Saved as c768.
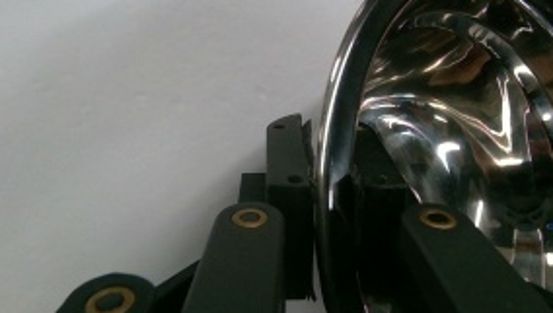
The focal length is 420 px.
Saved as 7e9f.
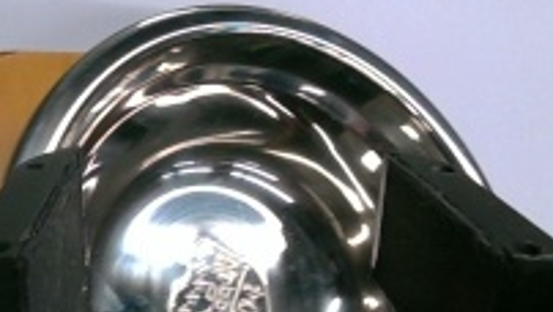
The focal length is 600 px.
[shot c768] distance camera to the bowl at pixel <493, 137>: 167 mm.
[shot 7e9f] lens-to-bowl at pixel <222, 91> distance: 169 mm.
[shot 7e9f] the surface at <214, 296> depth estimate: 174 mm.
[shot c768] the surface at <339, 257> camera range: 78 mm.
